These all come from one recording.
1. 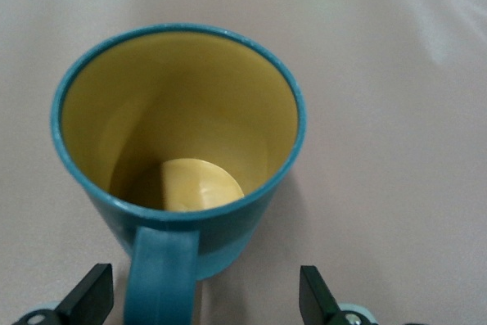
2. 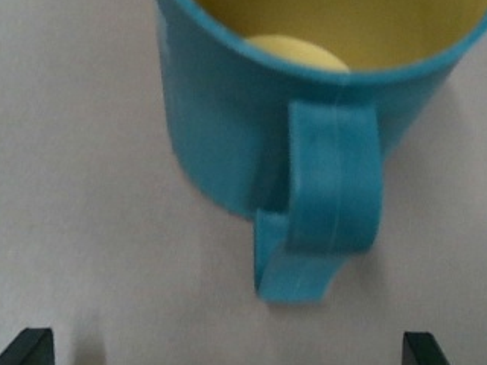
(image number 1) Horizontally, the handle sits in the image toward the left.
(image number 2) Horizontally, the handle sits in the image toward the right.
